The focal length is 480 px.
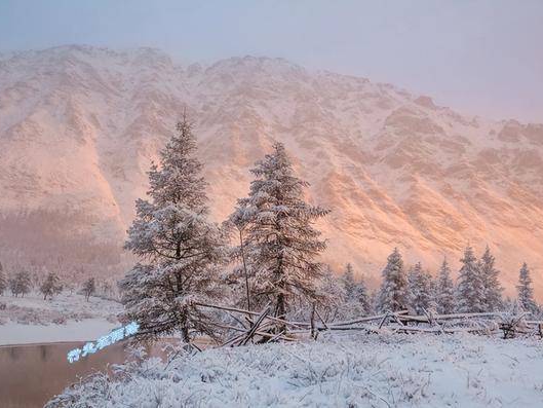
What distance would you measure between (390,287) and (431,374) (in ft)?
136

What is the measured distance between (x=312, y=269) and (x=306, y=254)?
0.77 meters

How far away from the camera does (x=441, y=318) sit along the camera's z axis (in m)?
15.3

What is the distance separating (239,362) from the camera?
29.9ft

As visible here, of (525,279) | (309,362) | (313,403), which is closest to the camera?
(313,403)

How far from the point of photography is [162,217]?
19.3 metres

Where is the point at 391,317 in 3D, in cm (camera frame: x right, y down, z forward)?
(385, 363, 1537)

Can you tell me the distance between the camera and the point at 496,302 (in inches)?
2210

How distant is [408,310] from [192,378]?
29.8 ft

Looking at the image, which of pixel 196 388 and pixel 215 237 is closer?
pixel 196 388

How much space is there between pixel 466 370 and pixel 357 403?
305cm

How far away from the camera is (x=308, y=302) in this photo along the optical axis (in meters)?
22.3

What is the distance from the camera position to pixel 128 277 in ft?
64.6

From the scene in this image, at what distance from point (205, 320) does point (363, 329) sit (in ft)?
25.9

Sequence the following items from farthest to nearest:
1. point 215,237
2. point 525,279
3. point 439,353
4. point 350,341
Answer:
point 525,279 → point 215,237 → point 350,341 → point 439,353

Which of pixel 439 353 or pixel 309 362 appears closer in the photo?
pixel 309 362

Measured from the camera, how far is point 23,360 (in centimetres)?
5135

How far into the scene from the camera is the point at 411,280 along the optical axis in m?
55.0

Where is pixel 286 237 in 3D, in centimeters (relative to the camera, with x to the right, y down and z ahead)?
(70, 154, 2186)

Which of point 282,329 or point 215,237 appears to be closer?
point 282,329

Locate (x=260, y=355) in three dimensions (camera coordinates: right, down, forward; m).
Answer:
(-0.22, 2.96, 9.50)

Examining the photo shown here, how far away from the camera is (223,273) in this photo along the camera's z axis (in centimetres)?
2142

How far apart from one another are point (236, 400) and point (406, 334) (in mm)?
8359
